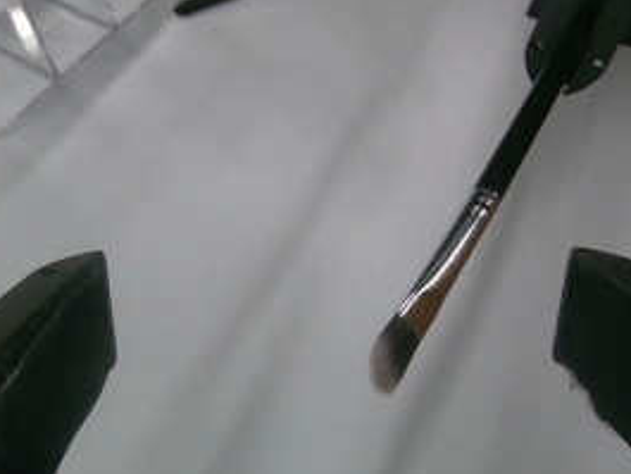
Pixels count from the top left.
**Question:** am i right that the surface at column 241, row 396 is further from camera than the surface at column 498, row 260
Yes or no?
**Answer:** no

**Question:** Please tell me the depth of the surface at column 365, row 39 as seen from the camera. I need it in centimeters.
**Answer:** 27.1 centimeters

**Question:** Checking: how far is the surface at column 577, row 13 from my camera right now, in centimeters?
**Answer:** 15.6 centimeters

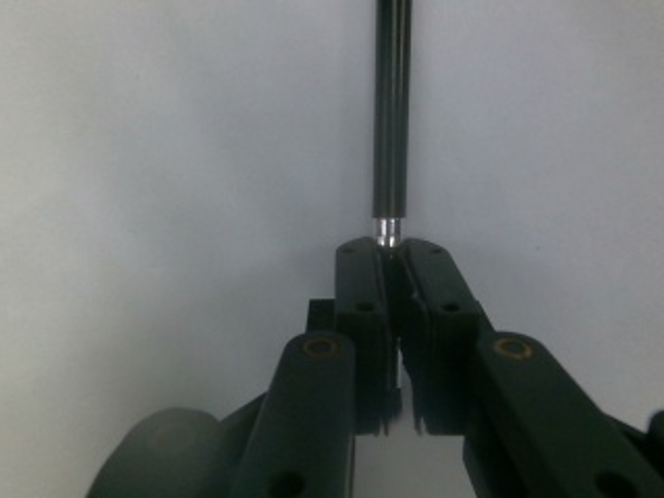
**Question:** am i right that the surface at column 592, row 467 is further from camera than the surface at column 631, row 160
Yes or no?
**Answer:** no

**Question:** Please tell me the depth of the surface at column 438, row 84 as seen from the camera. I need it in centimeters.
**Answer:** 9.8 centimeters

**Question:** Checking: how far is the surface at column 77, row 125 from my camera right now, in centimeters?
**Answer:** 10.7 centimeters

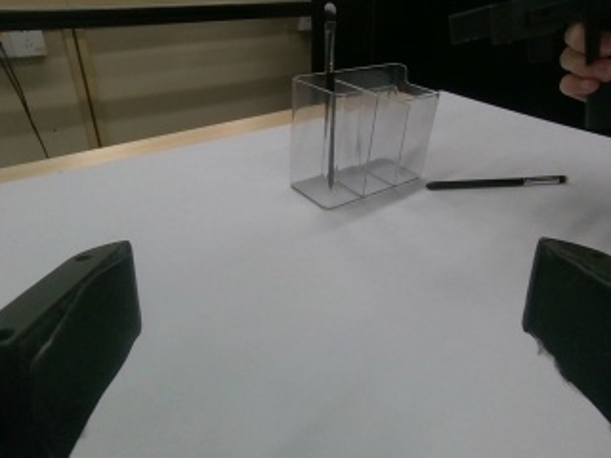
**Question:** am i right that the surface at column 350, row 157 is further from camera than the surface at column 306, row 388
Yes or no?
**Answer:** yes

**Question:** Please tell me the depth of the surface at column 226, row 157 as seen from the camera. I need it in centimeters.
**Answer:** 44.1 centimeters

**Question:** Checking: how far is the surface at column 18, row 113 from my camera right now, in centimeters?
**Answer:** 122.2 centimeters

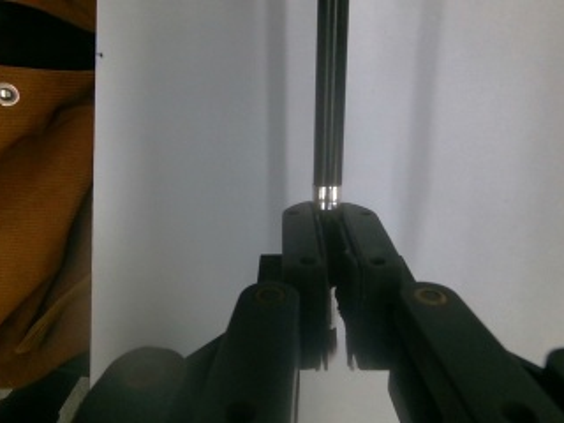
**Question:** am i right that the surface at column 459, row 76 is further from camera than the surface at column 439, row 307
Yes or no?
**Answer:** yes

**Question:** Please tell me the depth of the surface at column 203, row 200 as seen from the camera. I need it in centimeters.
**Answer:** 16.9 centimeters

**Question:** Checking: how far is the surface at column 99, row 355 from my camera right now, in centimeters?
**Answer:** 18.3 centimeters

